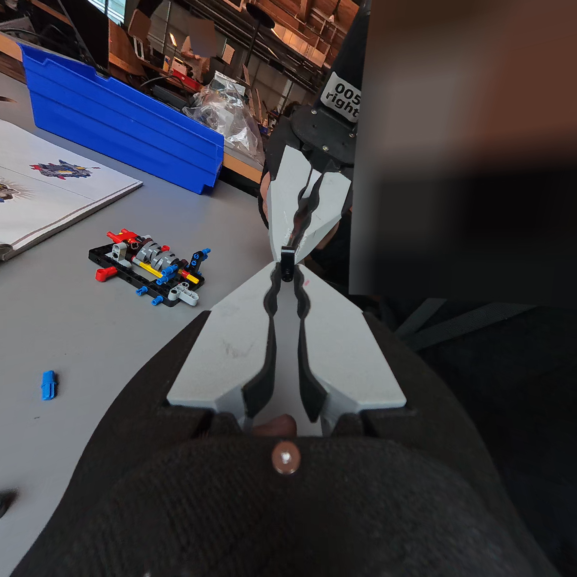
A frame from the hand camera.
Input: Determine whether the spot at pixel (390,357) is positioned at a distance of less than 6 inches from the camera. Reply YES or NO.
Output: YES.
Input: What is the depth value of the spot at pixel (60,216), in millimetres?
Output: Close to 241 millimetres.
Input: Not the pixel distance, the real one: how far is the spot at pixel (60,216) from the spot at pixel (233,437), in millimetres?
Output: Straight line: 303 millimetres.
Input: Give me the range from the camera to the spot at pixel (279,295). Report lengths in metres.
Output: The camera is 0.32 metres from the spot at pixel (279,295).
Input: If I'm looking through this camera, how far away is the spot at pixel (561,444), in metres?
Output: Approximately 0.15 metres.
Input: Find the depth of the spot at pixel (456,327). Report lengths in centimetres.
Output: It's about 24 centimetres away.
